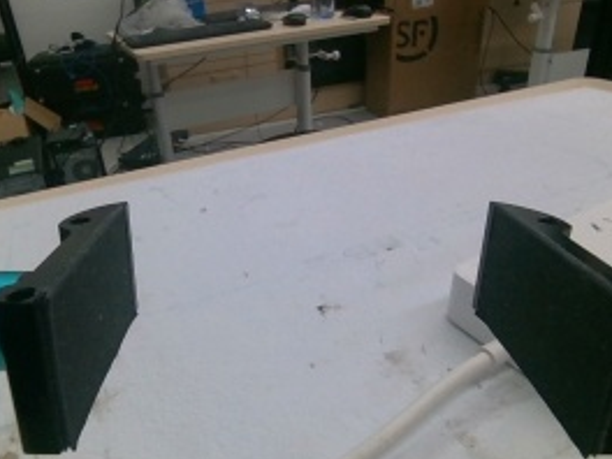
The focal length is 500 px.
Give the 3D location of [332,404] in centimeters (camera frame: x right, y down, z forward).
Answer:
(1.1, 7.7, 22.3)

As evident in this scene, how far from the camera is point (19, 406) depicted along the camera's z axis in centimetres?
6.7

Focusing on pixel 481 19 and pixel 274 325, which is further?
pixel 481 19

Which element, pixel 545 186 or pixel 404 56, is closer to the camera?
pixel 545 186

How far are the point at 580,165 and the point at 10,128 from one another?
229.5 cm

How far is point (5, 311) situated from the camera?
6.4 cm

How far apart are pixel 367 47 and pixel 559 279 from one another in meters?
2.81

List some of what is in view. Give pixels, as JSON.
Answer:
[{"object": "cord", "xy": [383, 439]}]

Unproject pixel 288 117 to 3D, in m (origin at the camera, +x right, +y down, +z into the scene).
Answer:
(-0.088, -0.539, 2.419)

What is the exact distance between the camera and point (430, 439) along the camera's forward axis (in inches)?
8.13

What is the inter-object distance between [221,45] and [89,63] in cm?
140.5

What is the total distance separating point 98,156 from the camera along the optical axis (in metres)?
1.61

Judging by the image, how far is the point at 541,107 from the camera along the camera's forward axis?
1.905 feet

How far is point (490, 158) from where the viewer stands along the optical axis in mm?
459

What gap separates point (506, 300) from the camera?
10.8 cm

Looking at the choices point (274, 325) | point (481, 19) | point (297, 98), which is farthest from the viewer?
point (481, 19)

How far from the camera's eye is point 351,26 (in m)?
1.54

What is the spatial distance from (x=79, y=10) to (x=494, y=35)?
2249 millimetres
